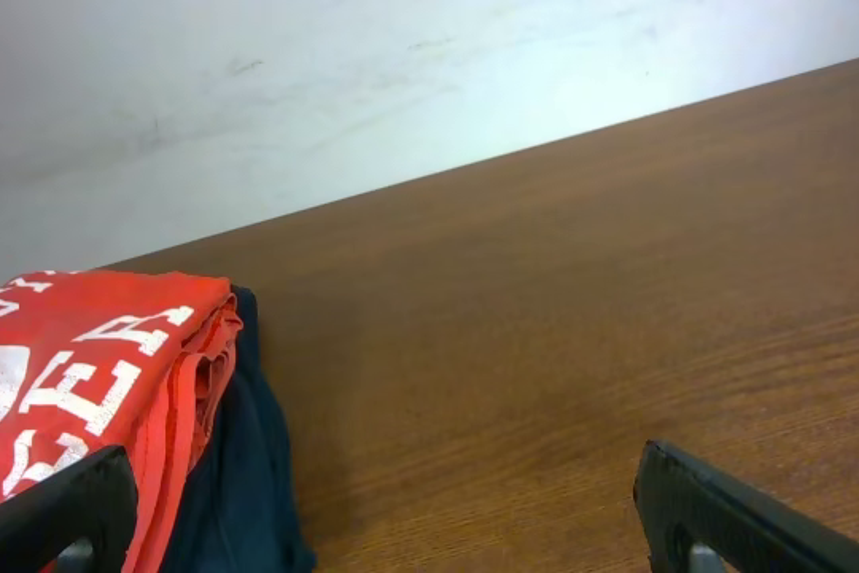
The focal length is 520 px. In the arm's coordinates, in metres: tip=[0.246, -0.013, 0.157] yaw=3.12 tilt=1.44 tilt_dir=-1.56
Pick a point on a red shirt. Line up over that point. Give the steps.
Red shirt: at (23, 397)
Going straight down, the gripper lands: below the picture
Gap right in the picture ≈ -0.183 m
Gap up in the picture ≈ 0.105 m
Picture right, in the arm's axes = (cos(yaw), sin(yaw)) = (cos(3.12), sin(3.12)) = (-1.000, 0.022)
Picture up, in the arm's axes = (-sin(yaw), cos(yaw)) = (-0.022, -1.000)
Move = gap right × picture right + gap up × picture up = -0.183 × (-1.000, 0.022) + 0.105 × (-0.022, -1.000) = (0.181, -0.109) m
New position = tip + move = (0.246, -0.013) + (0.181, -0.109) = (0.427, -0.122) m
Distance to move = √(0.181² + (-0.109)²) = 0.211 m
Lined up to begin with (within 0.02 m)? 0.211 ≥ 0.02, so no
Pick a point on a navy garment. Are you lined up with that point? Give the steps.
Navy garment: at (244, 476)
Going straight down, the gripper lands: below the picture
Gap right in the picture ≈ -0.098 m
Gap up in the picture ≈ 0.097 m
Picture right, in the arm's axes = (cos(yaw), sin(yaw)) = (cos(3.12), sin(3.12)) = (-1.000, 0.022)
Picture up, in the arm's axes = (-sin(yaw), cos(yaw)) = (-0.022, -1.000)
Move = gap right × picture right + gap up × picture up = -0.098 × (-1.000, 0.022) + 0.097 × (-0.022, -1.000) = (0.096, -0.099) m
New position = tip + move = (0.246, -0.013) + (0.096, -0.099) = (0.342, -0.112) m
Distance to move = √(0.096² + (-0.099)²) = 0.138 m
Lined up (within 0.02 m)? 0.138 ≥ 0.02, so no
